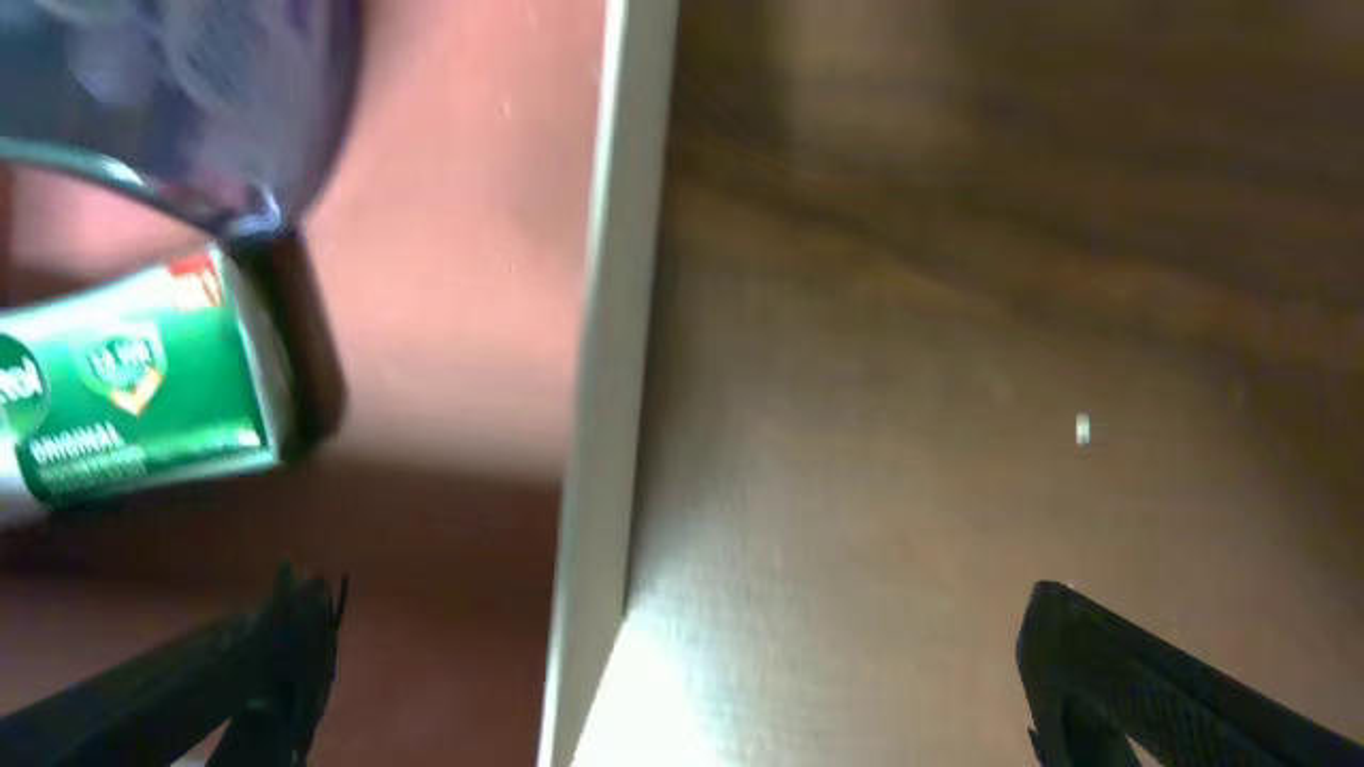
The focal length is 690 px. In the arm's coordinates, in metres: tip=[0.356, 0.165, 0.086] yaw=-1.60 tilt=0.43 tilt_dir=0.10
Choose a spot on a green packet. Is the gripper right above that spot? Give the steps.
Green packet: pixel (143, 373)
Going straight down, the gripper lands at: (696, 505)
Gap right in the image ≈ -0.135 m
Gap up in the image ≈ 0.035 m
Image right, in the arm's axes = (cos(yaw), sin(yaw)) = (cos(-1.60), sin(-1.60)) = (-0.029, -1.000)
Image up, in the arm's axes = (-sin(yaw), cos(yaw)) = (1.000, -0.029)
Move = gap right × image right + gap up × image up = -0.135 × (-0.029, -1.000) + 0.035 × (1.000, -0.029) = (0.039, 0.134) m
Goal = tip + move = (0.356, 0.165) + (0.039, 0.134) = (0.395, 0.299) m
Length of the move = √(0.039² + 0.134²) = 0.140 m
Lined up (within 0.02 m)? 0.140 ≥ 0.02, so no
